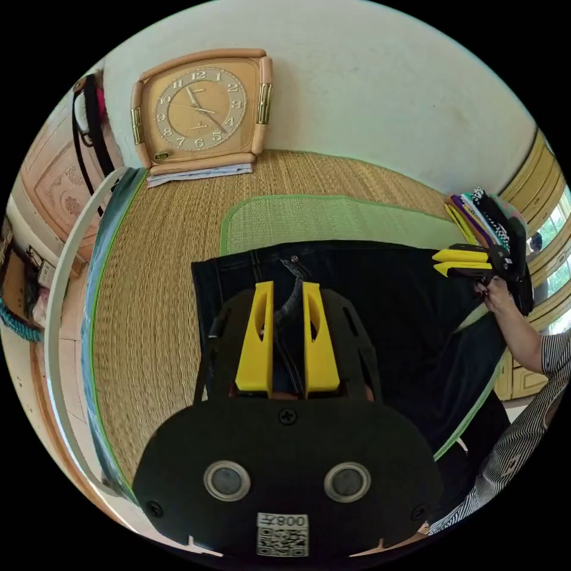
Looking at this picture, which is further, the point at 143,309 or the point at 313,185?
the point at 313,185

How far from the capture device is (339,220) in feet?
1.542

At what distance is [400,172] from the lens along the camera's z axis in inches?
28.99

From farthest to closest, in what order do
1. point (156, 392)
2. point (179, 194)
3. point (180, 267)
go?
1. point (179, 194)
2. point (180, 267)
3. point (156, 392)

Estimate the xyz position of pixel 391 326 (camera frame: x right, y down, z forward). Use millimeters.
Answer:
(247, 84, 348)

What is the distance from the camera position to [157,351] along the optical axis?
0.271m

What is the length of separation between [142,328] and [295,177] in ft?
2.134

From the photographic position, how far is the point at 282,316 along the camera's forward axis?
0.314 m

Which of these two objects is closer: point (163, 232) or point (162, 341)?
point (162, 341)

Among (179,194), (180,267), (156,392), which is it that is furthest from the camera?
(179,194)

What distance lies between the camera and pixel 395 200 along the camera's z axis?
59.6cm

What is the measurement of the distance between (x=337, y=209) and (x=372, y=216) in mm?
139

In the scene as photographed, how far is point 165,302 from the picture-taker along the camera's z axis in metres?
0.312

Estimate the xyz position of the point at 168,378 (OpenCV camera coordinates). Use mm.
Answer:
(-244, 178, 258)

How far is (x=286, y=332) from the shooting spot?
0.302 metres

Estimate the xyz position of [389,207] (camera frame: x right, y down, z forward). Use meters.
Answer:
(0.415, -0.342, 0.560)

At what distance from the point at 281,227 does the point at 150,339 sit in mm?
416

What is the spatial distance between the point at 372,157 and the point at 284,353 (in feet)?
3.328

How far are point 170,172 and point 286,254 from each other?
1.863 feet

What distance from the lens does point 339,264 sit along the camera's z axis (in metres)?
0.382

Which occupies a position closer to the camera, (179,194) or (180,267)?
(180,267)

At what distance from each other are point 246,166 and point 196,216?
0.892 ft

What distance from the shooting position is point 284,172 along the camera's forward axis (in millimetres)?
527
